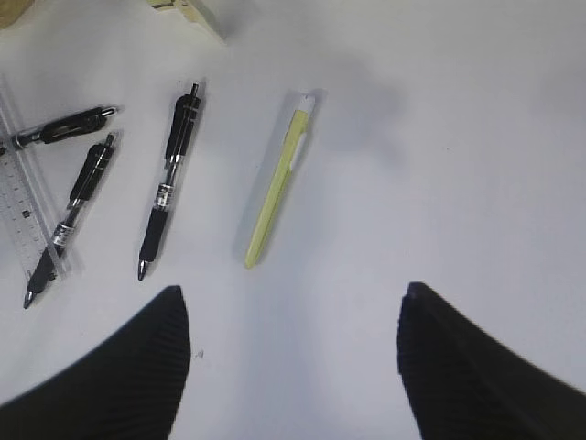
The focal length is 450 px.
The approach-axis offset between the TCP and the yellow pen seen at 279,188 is 7 in.
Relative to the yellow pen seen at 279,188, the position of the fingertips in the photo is lower.
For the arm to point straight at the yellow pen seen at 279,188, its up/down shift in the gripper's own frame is 2 in down.
